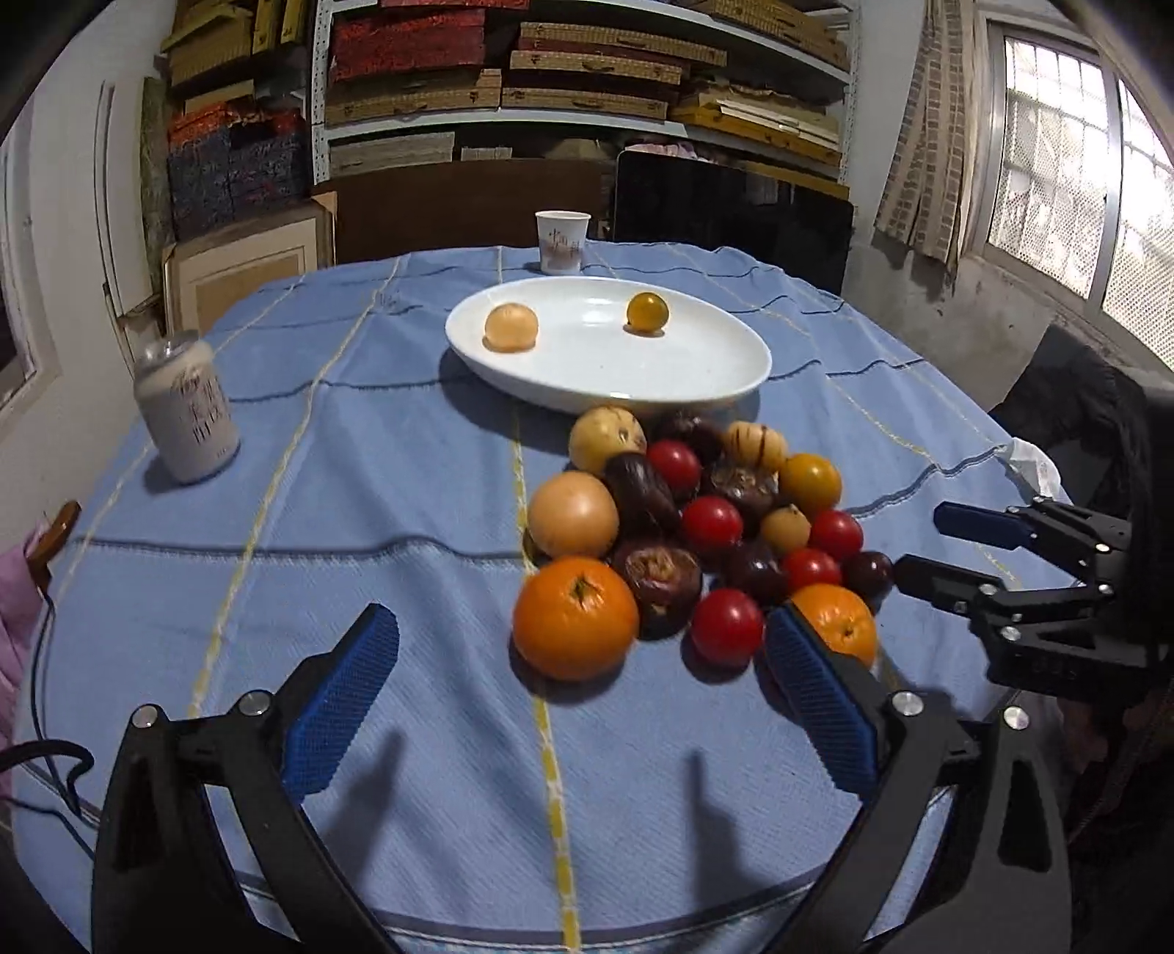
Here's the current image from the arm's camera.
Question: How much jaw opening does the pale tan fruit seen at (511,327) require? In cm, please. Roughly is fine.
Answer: approx. 4 centimeters

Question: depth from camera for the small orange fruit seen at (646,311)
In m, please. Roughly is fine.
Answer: approx. 0.37 meters

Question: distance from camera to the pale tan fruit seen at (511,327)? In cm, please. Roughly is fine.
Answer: approx. 33 centimeters

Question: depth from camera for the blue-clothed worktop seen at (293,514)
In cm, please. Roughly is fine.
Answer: approx. 21 centimeters

